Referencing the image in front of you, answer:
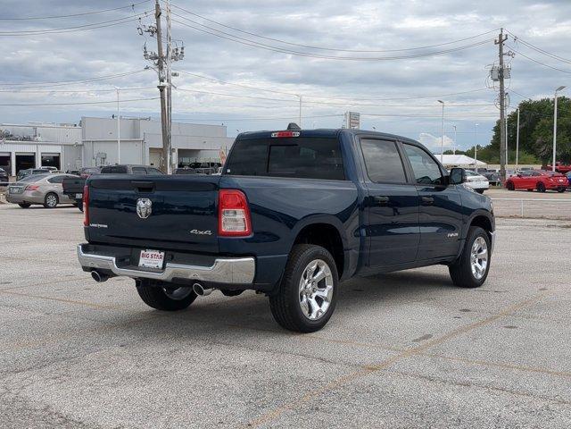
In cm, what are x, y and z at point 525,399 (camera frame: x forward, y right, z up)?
(497, 162, -125)

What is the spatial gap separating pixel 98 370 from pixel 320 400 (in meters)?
1.84

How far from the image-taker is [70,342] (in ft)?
21.8

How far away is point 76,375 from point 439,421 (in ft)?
8.93

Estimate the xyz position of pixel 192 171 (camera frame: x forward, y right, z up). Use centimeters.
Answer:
(3044, -385, 179)

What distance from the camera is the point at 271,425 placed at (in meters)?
4.50

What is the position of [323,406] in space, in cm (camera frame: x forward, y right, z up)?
(486, 25, -126)

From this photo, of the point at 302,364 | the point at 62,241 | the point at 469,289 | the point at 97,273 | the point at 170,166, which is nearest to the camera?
the point at 302,364

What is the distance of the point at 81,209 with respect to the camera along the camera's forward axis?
2739 cm

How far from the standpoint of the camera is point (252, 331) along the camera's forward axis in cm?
709

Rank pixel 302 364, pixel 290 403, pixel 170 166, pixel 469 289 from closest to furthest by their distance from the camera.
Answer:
pixel 290 403, pixel 302 364, pixel 469 289, pixel 170 166

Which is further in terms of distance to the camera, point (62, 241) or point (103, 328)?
point (62, 241)

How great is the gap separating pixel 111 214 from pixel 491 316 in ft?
13.2

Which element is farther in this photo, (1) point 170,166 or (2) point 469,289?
(1) point 170,166

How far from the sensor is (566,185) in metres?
47.1

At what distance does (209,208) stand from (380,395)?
220cm

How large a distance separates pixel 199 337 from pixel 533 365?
116 inches

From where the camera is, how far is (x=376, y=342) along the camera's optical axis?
6.59m

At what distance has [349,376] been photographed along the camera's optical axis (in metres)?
5.52

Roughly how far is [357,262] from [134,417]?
11.3ft

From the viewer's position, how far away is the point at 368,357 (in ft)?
20.0

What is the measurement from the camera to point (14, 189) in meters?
31.3

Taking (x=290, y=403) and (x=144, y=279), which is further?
(x=144, y=279)
